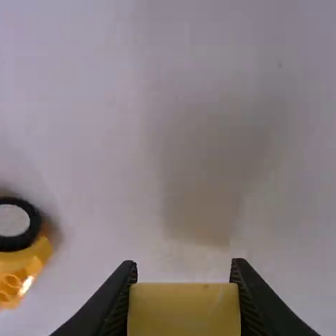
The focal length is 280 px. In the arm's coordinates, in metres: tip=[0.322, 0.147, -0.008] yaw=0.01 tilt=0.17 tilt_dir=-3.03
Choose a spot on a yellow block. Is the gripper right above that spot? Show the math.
Yellow block: pixel (184, 311)
Where the gripper would land: (187, 275)
Offset right in the image ≈ 0.003 m
Offset up in the image ≈ 0.006 m (measured parallel to the ground, though from here the point appears below the landing spot)
Image right, in the arm's axes = (cos(yaw), sin(yaw)) = (cos(0.01), sin(0.01)) = (1.000, 0.010)
Image up, in the arm's axes = (-sin(yaw), cos(yaw)) = (-0.010, 1.000)
Move = offset right × image right + offset up × image up = 0.003 × (1.000, 0.010) + 0.006 × (-0.010, 1.000) = (0.003, 0.006) m
Goal = tip + move = (0.322, 0.147) + (0.003, 0.006) = (0.325, 0.153) m
Distance to move = √(0.003² + 0.006²) = 0.007 m
Lined up (within 0.02 m)? 0.007 < 0.02, so yes
